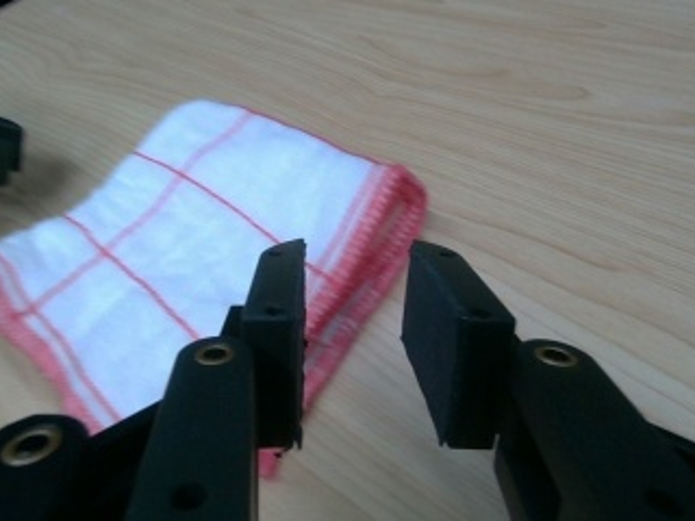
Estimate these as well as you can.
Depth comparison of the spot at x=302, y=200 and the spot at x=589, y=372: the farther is the spot at x=302, y=200.
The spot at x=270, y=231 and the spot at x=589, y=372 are 12.6 centimetres apart.
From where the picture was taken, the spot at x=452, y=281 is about 8.2 centimetres away.
